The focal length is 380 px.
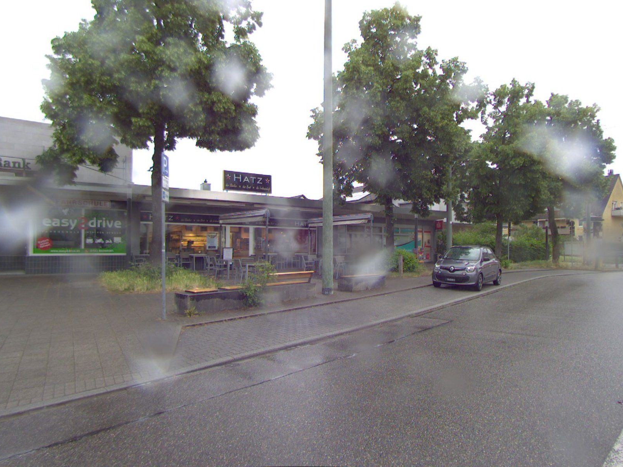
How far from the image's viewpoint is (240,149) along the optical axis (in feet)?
44.4

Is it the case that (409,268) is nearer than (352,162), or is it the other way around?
(409,268)

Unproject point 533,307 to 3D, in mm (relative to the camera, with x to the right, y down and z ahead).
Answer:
(5376, 1728, 9373)

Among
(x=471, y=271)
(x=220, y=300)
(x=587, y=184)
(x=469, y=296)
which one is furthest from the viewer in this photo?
(x=587, y=184)

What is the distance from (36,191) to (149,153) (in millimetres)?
6458

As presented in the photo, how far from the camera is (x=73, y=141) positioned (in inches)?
438

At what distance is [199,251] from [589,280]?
653 inches

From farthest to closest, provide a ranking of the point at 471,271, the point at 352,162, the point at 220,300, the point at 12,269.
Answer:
the point at 352,162 > the point at 12,269 > the point at 471,271 > the point at 220,300

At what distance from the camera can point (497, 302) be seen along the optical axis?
10.5 metres

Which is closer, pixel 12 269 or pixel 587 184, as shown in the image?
pixel 12 269

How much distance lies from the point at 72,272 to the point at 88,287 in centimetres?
571

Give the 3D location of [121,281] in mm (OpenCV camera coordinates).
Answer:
(-6007, 1460, 11971)

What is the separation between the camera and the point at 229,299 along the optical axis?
8.75 meters

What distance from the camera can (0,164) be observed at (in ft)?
50.2

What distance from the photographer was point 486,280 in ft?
50.9

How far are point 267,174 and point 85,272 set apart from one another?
1001 centimetres

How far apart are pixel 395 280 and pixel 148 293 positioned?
8.87 m

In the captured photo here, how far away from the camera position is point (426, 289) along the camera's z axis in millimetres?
12722

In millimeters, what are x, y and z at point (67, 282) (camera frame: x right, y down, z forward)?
(-8157, 1581, 12667)

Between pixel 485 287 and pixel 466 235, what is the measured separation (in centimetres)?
1946

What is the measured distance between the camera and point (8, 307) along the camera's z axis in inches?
325

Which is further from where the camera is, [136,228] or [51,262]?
[136,228]

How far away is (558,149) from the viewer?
74.8ft
